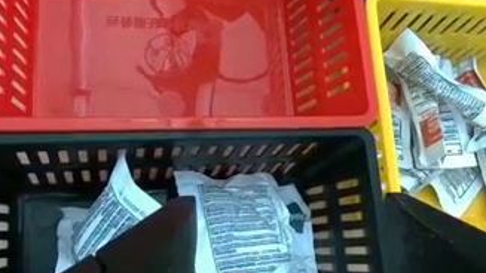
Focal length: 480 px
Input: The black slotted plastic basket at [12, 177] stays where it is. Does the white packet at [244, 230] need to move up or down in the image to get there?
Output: up
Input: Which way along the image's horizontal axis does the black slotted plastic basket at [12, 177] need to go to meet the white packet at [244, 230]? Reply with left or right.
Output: right
